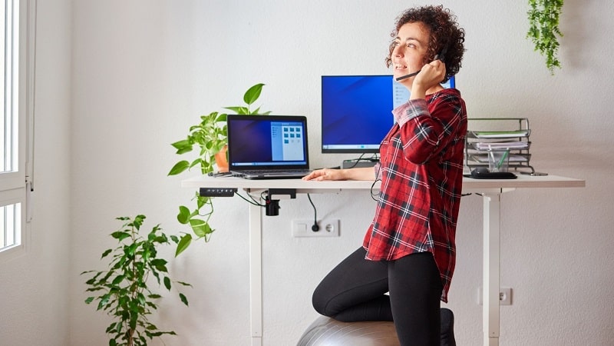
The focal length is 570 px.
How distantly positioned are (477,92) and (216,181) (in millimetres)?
1370

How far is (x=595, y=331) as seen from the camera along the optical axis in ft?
8.97

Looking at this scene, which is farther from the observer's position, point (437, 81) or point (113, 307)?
point (113, 307)

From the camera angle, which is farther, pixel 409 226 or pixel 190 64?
pixel 190 64

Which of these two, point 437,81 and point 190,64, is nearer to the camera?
point 437,81

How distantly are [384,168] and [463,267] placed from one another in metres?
1.41

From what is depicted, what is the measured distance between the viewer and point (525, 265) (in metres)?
2.72

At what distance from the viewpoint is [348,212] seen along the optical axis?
2.73m

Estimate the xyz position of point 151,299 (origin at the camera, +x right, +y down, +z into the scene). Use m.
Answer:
(-0.75, 0.61, 2.74)

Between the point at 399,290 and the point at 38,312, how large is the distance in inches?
67.1

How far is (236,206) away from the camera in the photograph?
272cm

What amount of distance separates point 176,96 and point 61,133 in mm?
549

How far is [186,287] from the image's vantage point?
273cm

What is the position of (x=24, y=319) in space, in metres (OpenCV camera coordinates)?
(-1.14, 0.59, 2.28)

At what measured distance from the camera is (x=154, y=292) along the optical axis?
8.97 ft

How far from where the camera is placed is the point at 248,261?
2.73 m

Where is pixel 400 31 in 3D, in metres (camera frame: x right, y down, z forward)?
(0.26, -0.40, 1.61)

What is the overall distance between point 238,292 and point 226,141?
31.0 inches

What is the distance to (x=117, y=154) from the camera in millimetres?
2705

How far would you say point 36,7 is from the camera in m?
2.36

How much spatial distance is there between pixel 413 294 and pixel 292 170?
42.2 inches
